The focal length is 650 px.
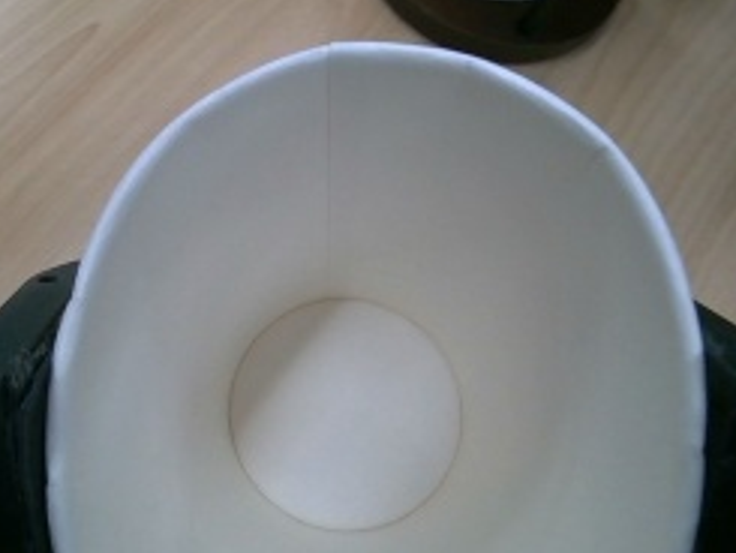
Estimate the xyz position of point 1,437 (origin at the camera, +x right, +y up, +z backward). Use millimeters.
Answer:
(-37, -16, -61)

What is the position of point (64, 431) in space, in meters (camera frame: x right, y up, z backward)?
(-0.033, -0.017, -0.067)

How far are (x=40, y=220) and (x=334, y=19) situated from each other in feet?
0.450

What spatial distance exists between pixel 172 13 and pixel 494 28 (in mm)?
122

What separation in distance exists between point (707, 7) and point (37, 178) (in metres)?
0.286

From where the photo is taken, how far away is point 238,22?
0.247 metres

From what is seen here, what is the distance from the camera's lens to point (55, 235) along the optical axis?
19.8cm

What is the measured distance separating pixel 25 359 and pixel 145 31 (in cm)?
20.4

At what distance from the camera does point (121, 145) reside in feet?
0.708

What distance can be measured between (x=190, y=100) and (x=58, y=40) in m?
0.054

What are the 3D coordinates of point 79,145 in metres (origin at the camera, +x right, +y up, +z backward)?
(-0.098, 0.045, -0.212)

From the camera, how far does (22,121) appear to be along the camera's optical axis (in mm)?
210

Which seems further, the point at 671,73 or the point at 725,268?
the point at 671,73

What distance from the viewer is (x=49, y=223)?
199 millimetres

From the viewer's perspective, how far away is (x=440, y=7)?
25.7 centimetres

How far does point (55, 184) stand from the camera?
0.671ft

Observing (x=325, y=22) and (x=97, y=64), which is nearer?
(x=97, y=64)

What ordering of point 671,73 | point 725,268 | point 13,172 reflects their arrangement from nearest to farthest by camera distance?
1. point 13,172
2. point 725,268
3. point 671,73

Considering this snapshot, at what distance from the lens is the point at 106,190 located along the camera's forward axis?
20.8 cm

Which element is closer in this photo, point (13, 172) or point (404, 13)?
point (13, 172)

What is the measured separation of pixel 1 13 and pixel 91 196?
0.085 metres

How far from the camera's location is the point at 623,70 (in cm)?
28.1

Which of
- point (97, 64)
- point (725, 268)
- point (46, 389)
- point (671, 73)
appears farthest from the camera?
point (671, 73)
